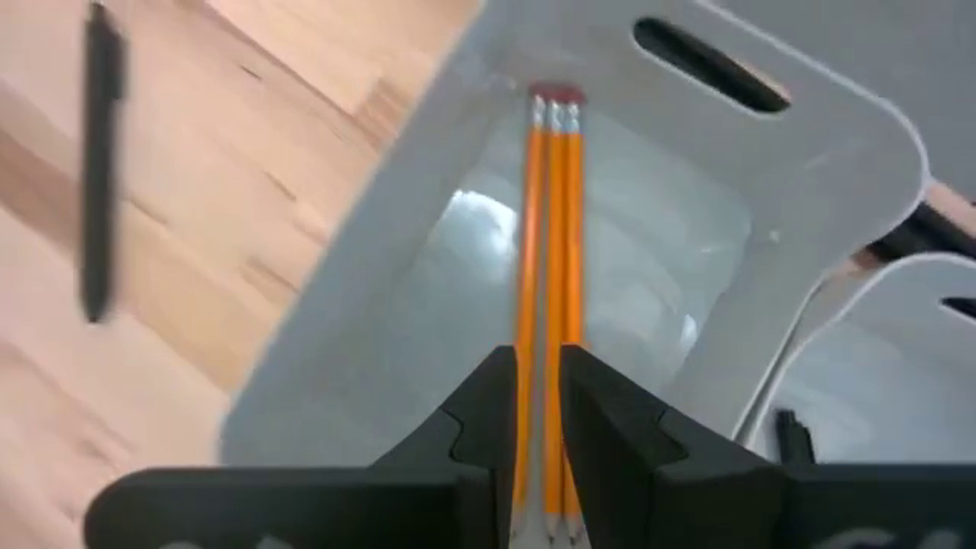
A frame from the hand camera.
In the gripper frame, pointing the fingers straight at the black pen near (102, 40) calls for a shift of 18.8 centimetres to the left and 7.9 centimetres up.
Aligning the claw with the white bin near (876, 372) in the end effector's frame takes 15.4 centimetres to the right and 5.6 centimetres down.
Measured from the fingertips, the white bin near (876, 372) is 18.4 centimetres away.
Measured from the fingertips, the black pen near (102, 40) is 25.4 centimetres away.
